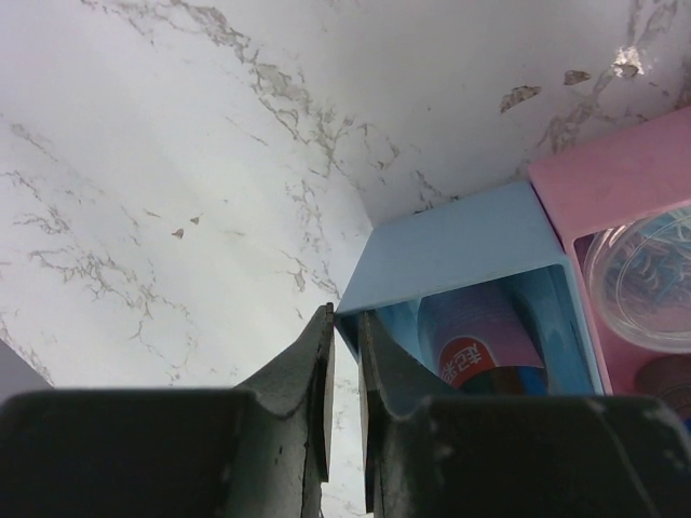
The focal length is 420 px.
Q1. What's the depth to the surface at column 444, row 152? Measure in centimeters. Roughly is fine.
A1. It's 18 centimeters away.

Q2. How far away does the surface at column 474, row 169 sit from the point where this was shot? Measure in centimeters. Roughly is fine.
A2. Depth: 18 centimeters.

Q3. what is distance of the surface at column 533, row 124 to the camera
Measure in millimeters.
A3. 168 millimeters or so.

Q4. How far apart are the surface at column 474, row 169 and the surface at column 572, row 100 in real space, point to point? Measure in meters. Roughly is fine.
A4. The distance is about 0.04 meters.

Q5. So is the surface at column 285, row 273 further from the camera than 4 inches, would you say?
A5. yes

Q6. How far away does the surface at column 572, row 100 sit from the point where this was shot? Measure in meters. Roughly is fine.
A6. 0.16 meters from the camera.

